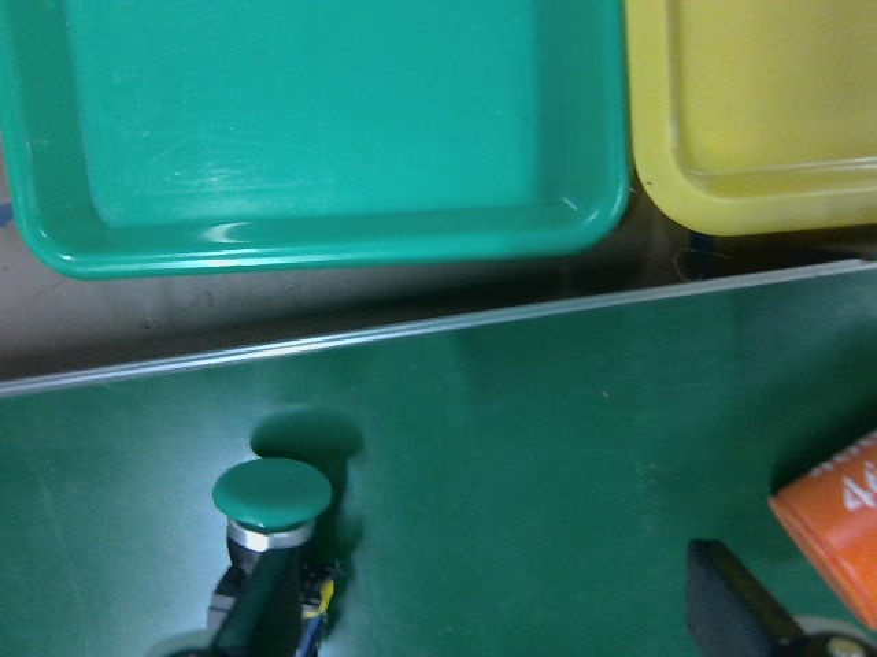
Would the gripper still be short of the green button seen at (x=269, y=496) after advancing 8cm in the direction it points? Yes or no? No.
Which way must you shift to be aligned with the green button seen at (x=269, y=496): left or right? left
